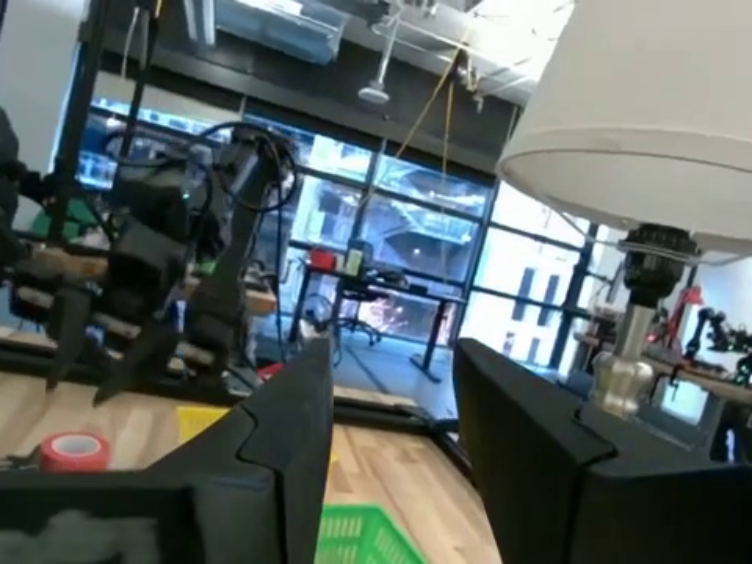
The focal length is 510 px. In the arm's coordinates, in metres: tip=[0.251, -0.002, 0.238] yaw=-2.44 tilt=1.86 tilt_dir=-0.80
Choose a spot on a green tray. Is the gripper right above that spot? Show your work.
Green tray: at (364, 539)
Where the gripper would land: below the picture
Gap right in the picture: about 0.046 m
Gap up in the picture: about 0.320 m
Picture right, in the arm's axes = (cos(yaw), sin(yaw)) = (cos(-2.44), sin(-2.44)) = (-0.764, -0.645)
Picture up, in the arm's axes = (-sin(yaw), cos(yaw)) = (0.645, -0.764)
Move = gap right * picture right + gap up * picture up = 0.046 * (-0.764, -0.645) + 0.320 * (0.645, -0.764) = (0.171, -0.274) m
New position = tip + move = (0.251, -0.002) + (0.171, -0.274) = (0.422, -0.276) m
Distance to move = sqrt(0.171^2 + (-0.274)^2) = 0.323 m
Lined up (within 0.02 m)? 0.323 >= 0.02, so no
